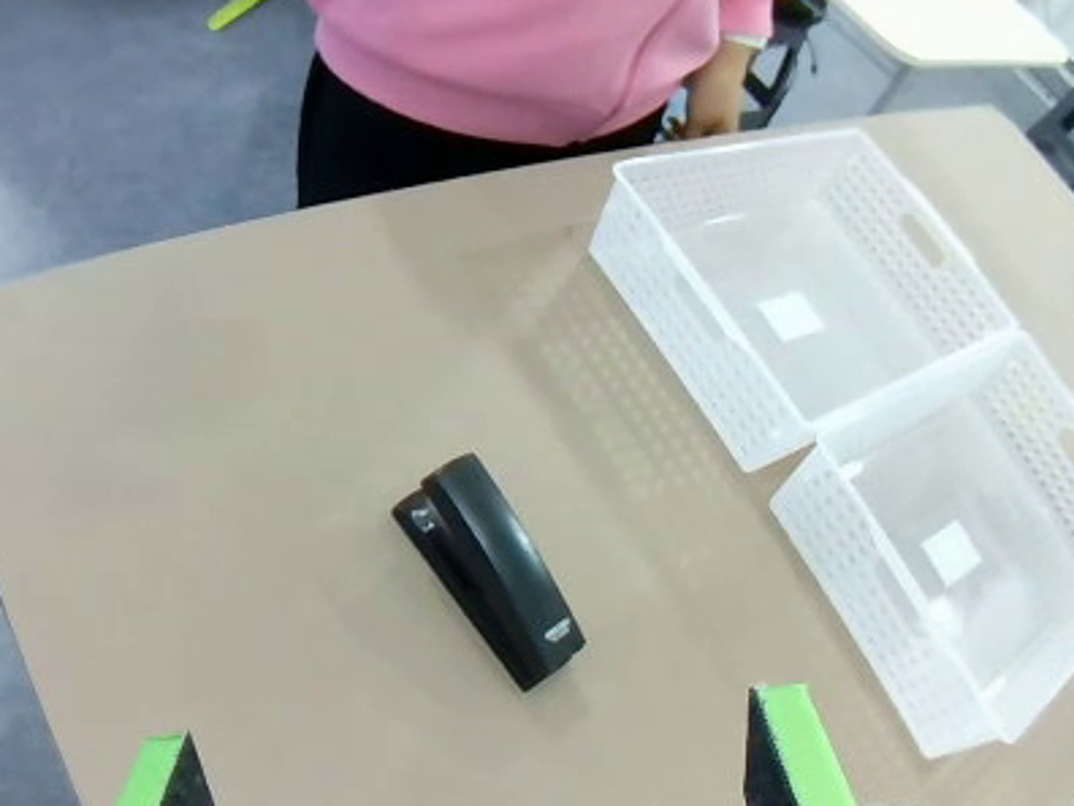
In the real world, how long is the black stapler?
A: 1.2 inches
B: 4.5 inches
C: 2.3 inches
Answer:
B: 4.5 inches
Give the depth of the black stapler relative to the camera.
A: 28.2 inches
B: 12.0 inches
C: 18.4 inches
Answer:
C: 18.4 inches
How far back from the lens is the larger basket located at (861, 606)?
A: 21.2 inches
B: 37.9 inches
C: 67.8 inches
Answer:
A: 21.2 inches
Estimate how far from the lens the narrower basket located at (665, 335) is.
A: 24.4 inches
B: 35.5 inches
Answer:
A: 24.4 inches
